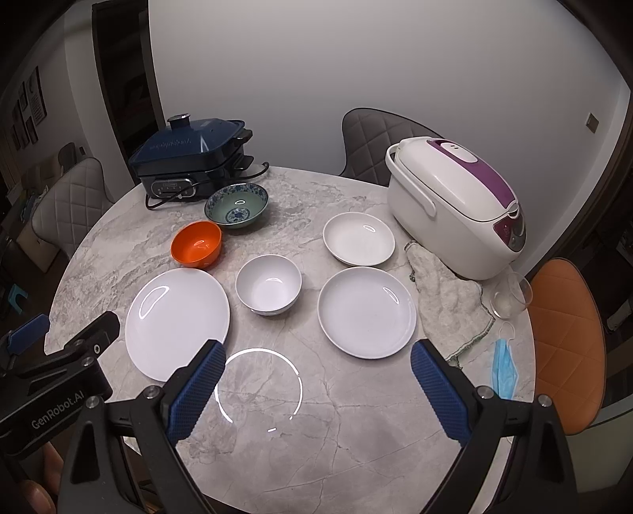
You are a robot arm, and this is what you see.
**Question:** In photo terms, if a rope tied to the white oval plate at pixel [181, 309] is pulled rightwards, does the white oval plate at pixel [181, 309] move toward the centre or away from the centre?
**Answer:** toward the centre

**Question:** If the white oval plate at pixel [181, 309] were knocked straight sideways toward the closer of the photo's left and right edges, which edge would it head for, left or right?
**Answer:** left

